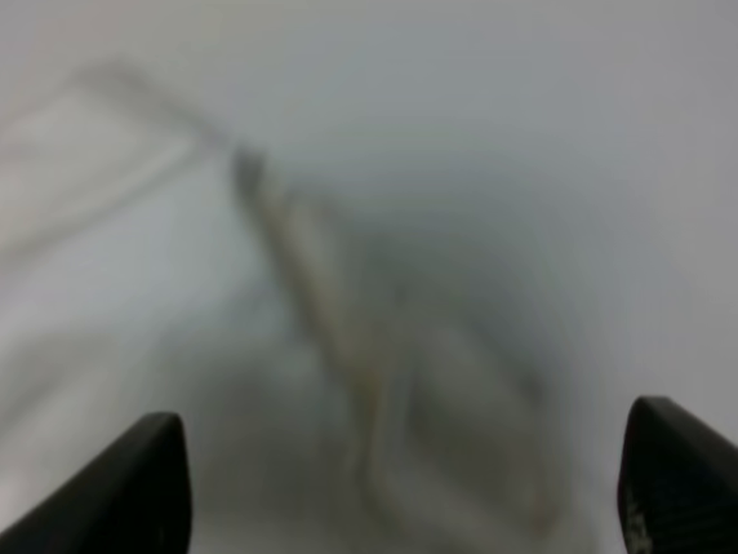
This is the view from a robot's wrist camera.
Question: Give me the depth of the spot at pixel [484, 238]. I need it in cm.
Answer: 30.3cm

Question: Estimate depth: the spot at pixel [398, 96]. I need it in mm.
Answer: 306mm

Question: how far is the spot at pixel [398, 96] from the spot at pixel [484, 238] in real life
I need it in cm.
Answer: 6.5cm

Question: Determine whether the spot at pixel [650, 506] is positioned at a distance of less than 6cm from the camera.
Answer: no

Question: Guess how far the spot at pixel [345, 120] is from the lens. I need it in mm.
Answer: 293mm

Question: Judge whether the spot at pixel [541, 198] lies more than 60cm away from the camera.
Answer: no

